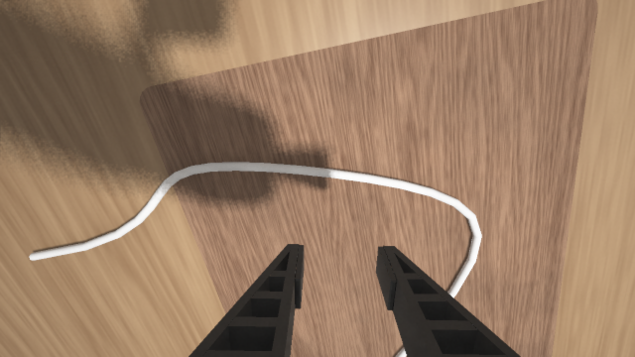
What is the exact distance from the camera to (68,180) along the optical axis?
0.566 ft

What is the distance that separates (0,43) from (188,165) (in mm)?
109

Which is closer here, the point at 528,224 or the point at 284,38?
the point at 284,38

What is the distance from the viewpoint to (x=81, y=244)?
0.184 meters

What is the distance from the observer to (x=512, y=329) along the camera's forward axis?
0.223m

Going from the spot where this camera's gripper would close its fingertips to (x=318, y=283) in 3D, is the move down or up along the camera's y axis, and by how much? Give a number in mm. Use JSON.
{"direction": "down", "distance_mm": 44}

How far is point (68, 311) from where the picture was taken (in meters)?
0.208

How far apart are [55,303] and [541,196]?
348 mm

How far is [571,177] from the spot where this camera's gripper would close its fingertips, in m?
0.169

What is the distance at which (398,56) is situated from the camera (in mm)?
151

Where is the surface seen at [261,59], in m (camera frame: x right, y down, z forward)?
(-0.030, -0.064, 0.151)

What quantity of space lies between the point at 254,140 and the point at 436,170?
0.113m

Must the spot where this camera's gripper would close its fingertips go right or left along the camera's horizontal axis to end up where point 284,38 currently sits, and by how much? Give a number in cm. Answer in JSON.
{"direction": "left", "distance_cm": 2.7}

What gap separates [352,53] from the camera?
0.150 metres

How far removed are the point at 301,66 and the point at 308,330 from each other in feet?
0.629

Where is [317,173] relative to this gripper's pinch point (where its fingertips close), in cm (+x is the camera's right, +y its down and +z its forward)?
(-0.9, -3.5, 5.6)

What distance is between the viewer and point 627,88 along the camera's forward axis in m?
0.160

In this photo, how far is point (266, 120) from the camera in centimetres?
16.2

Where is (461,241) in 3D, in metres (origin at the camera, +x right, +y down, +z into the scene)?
(0.099, 0.043, 0.193)

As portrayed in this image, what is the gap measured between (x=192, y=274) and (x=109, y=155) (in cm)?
9.4

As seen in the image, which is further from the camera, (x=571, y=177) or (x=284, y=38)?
(x=571, y=177)

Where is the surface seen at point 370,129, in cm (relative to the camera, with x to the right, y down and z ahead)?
(3.1, -2.9, 16.5)

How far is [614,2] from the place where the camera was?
14.5 centimetres

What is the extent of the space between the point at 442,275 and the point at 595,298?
0.409 feet
